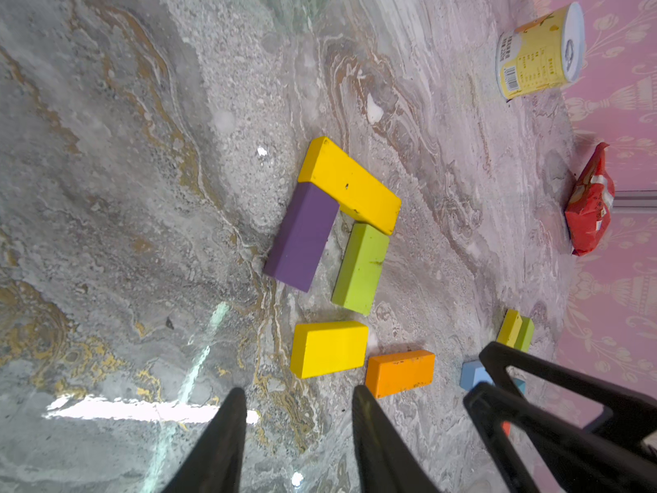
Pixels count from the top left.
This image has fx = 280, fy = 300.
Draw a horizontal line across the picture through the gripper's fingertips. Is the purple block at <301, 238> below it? No.
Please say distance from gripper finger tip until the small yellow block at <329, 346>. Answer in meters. The gap is 0.100 m.
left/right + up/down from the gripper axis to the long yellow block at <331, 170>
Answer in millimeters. The in-plane displacement from the gripper axis to the long yellow block at <331, 170> amounts to 21 mm right and 46 mm up.
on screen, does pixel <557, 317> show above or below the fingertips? In the picture, pixel <557, 317> is above the fingertips.
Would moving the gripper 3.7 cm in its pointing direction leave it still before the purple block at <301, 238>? Yes
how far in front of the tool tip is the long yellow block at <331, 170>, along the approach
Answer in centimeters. Estimated 11.8 cm.
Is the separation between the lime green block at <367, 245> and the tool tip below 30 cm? Yes
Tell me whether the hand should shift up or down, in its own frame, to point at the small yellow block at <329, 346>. To aim directly at the small yellow block at <329, 346>, the end effector must shift, in its own frame, down.
